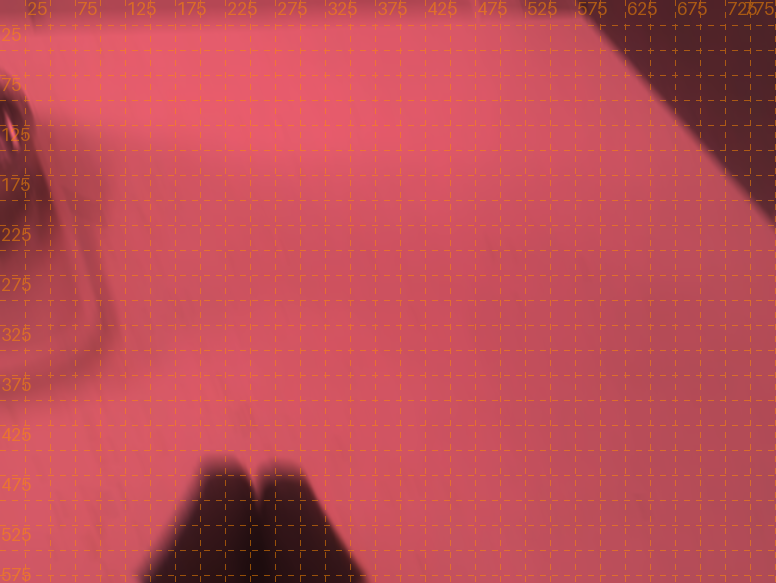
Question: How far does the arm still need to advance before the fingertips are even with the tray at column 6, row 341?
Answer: Around 10.2 inches.

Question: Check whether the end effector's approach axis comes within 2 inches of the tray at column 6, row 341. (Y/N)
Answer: N.

